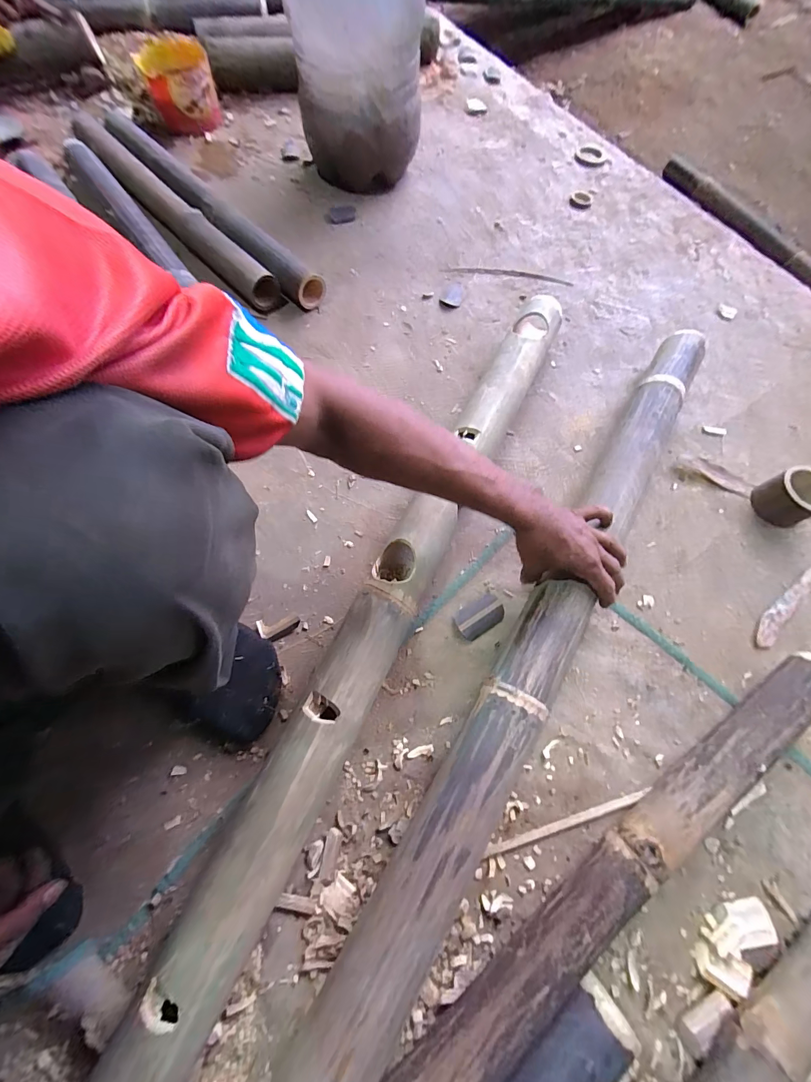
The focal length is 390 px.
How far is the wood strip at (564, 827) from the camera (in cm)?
44.1
